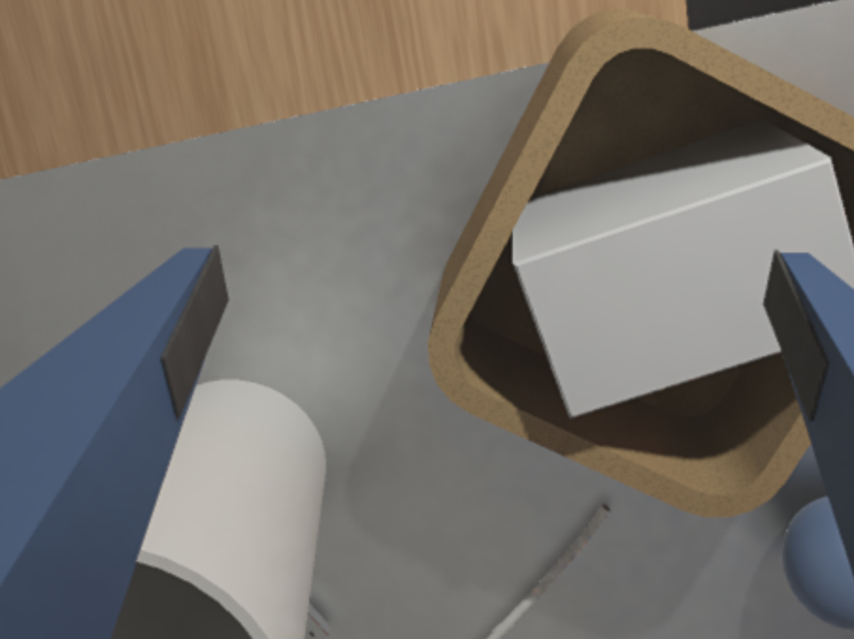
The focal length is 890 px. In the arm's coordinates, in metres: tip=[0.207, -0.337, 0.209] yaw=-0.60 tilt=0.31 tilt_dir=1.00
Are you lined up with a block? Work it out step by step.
Block: pixel (673, 261)
Where the gripper would land: (501, 145)
Gap right in the image ≈ 0.042 m
Gap up in the image ≈ -0.016 m
Image right, in the arm's axes = (cos(yaw), sin(yaw)) = (cos(-0.60), sin(-0.60)) = (0.825, -0.565)
Image up, in the arm's axes = (-sin(yaw), cos(yaw)) = (0.565, 0.825)
Move = gap right * image right + gap up * image up = 0.042 * (0.825, -0.565) + (-0.016) * (0.565, 0.825) = (0.026, -0.037) m
Target = tip + move = (0.207, -0.337) + (0.026, -0.037) = (0.233, -0.374) m
Distance to move = sqrt(0.026^2 + (-0.037)^2) = 0.045 m
Lined up (within 0.02 m)? 0.045 >= 0.02, so no
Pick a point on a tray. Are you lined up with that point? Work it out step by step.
Tray: pixel (619, 125)
Where the gripper would land: (501, 145)
Gap right in the image ≈ 0.035 m
Gap up in the image ≈ 0.008 m
Image right, in the arm's axes = (cos(yaw), sin(yaw)) = (cos(-0.60), sin(-0.60)) = (0.825, -0.565)
Image up, in the arm's axes = (-sin(yaw), cos(yaw)) = (0.565, 0.825)
Move = gap right * image right + gap up * image up = 0.035 * (0.825, -0.565) + 0.008 * (0.565, 0.825) = (0.033, -0.013) m
Target = tip + move = (0.207, -0.337) + (0.033, -0.013) = (0.240, -0.350) m
Distance to move = sqrt(0.033^2 + (-0.013)^2) = 0.035 m
Lined up (within 0.02 m)? 0.035 >= 0.02, so no
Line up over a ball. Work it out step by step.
Ball: pixel (821, 568)
Where the gripper would land: (501, 145)
Gap right in the image ≈ 0.098 m
Gap up in the image ≈ -0.122 m
Image right, in the arm's axes = (cos(yaw), sin(yaw)) = (cos(-0.60), sin(-0.60)) = (0.825, -0.565)
Image up, in the arm's axes = (-sin(yaw), cos(yaw)) = (0.565, 0.825)
Move = gap right * image right + gap up * image up = 0.098 * (0.825, -0.565) + (-0.122) * (0.565, 0.825) = (0.012, -0.156) m
Target = tip + move = (0.207, -0.337) + (0.012, -0.156) = (0.219, -0.493) m
Distance to move = sqrt(0.012^2 + (-0.156)^2) = 0.156 m
Lined up already (within 0.02 m)? 0.156 >= 0.02, so no
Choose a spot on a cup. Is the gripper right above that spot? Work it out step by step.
Cup: pixel (229, 534)
Where the gripper would land: (501, 145)
Gap right in the image ≈ -0.062 m
Gap up in the image ≈ -0.076 m
Image right, in the arm's axes = (cos(yaw), sin(yaw)) = (cos(-0.60), sin(-0.60)) = (0.825, -0.565)
Image up, in the arm's axes = (-sin(yaw), cos(yaw)) = (0.565, 0.825)
Move = gap right * image right + gap up * image up = -0.062 * (0.825, -0.565) + (-0.076) * (0.565, 0.825) = (-0.094, -0.028) m
Target = tip + move = (0.207, -0.337) + (-0.094, -0.028) = (0.113, -0.365) m
Distance to move = sqrt((-0.094)^2 + (-0.028)^2) = 0.098 m
Lined up (within 0.02 m)? 0.098 >= 0.02, so no
